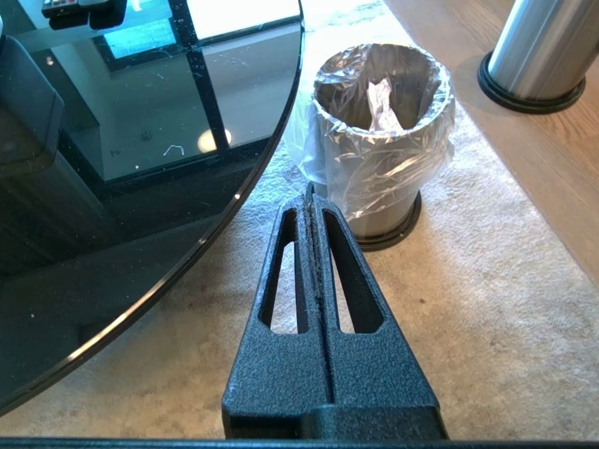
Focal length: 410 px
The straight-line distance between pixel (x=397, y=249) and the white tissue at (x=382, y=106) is 26.7 centimeters.
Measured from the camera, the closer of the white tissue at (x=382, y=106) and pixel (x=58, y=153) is pixel (x=58, y=153).
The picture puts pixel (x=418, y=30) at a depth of 112.1 centimeters.
